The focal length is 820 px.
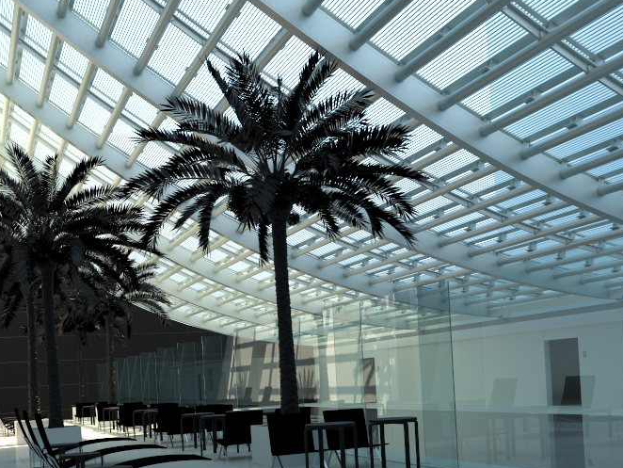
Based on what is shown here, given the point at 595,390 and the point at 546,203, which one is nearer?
the point at 595,390

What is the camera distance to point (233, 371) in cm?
2056

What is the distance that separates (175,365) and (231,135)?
15601 mm

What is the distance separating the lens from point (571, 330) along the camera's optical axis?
8902 millimetres

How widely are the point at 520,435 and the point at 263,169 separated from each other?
5.72 m

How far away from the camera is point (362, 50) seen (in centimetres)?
1478

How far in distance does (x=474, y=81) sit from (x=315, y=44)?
2742 mm

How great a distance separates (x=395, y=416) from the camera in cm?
1259

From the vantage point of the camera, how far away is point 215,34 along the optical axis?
16.4 meters

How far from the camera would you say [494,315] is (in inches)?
404

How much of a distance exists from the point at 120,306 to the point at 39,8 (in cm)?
1363

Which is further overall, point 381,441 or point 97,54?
point 97,54

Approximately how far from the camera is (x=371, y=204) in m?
13.3

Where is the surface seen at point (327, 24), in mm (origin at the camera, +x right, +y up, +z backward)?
(278, 3478, -14597)

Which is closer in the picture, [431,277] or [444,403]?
[444,403]

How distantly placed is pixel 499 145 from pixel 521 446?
289 inches

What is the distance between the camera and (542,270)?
9.43 metres

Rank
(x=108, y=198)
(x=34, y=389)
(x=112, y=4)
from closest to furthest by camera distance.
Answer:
(x=112, y=4), (x=108, y=198), (x=34, y=389)

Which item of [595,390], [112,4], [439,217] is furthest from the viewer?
[439,217]

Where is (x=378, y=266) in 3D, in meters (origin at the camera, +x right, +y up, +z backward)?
(2.05, -0.98, -25.09)

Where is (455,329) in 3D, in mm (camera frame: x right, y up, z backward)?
(1971, -1287, -11081)

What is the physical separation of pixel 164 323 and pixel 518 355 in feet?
79.2

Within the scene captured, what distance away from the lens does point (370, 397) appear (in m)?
13.4
